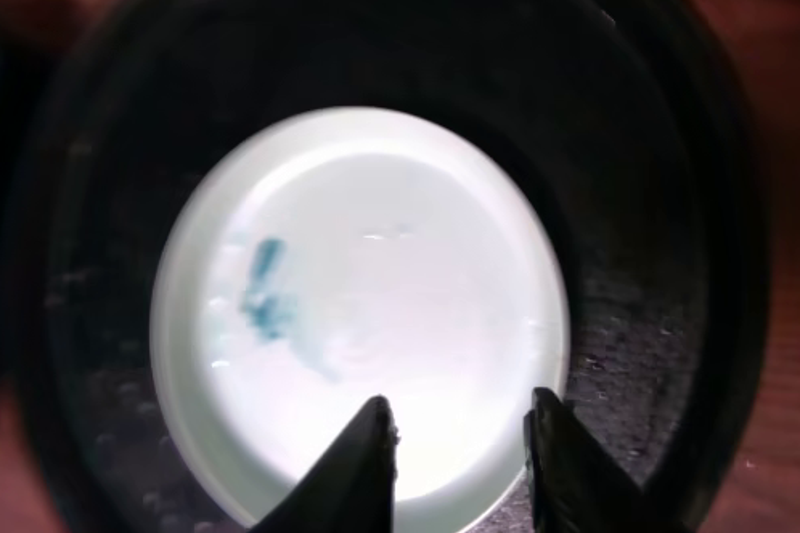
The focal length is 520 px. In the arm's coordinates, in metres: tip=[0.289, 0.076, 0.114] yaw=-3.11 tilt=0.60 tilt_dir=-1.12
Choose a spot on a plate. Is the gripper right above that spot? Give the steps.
Plate: at (363, 280)
Where the gripper would land: (525, 363)
Offset right in the picture ≈ -0.072 m
Offset up in the picture ≈ 0.034 m
Picture right, in the arm's axes = (cos(yaw), sin(yaw)) = (cos(-3.11), sin(-3.11)) = (-1.000, -0.032)
Picture up, in the arm's axes = (-sin(yaw), cos(yaw)) = (0.032, -1.000)
Move = offset right × picture right + offset up × picture up = -0.072 × (-1.000, -0.032) + 0.034 × (0.032, -1.000) = (0.073, -0.032) m
New position = tip + move = (0.289, 0.076) + (0.073, -0.032) = (0.362, 0.044) m
Length of the move = √(0.073² + (-0.032)²) = 0.080 m
Lined up (within 0.02 m)? 0.080 ≥ 0.02, so no
